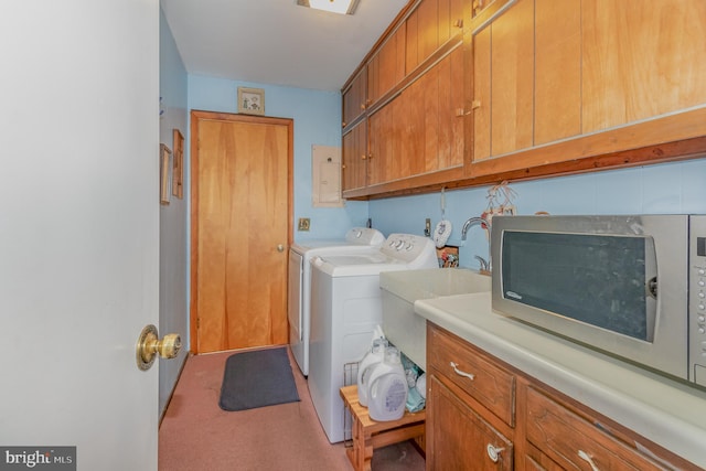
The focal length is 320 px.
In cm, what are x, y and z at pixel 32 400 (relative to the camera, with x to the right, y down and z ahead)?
(-35, 18, 35)

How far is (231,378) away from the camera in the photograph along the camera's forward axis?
246 cm

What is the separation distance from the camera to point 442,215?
6.73 feet

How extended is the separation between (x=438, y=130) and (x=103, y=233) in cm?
143

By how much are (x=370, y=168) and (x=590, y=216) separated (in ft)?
5.96

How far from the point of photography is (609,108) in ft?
2.73

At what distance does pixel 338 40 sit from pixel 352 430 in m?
2.45

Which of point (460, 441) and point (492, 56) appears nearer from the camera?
point (460, 441)

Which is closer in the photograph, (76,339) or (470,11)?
(76,339)

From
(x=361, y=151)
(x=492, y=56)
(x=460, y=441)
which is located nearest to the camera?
(x=460, y=441)

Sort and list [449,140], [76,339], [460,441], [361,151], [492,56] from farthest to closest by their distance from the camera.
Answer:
1. [361,151]
2. [449,140]
3. [492,56]
4. [460,441]
5. [76,339]

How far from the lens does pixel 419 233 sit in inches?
90.9

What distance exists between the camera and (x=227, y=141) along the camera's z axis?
292 cm

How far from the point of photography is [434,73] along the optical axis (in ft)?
5.18

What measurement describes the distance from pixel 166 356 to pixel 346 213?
269 centimetres

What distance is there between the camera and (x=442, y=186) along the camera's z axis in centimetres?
199

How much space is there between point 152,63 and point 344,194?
7.87 feet

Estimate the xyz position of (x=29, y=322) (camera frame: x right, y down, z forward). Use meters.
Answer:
(-0.35, 0.09, 0.35)

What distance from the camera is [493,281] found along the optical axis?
3.21 ft

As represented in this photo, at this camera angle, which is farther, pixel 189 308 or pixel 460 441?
pixel 189 308

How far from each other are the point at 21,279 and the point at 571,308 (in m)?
0.98

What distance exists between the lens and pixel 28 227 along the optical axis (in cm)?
34

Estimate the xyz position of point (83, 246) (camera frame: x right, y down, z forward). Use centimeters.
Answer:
(-36, 1, 43)
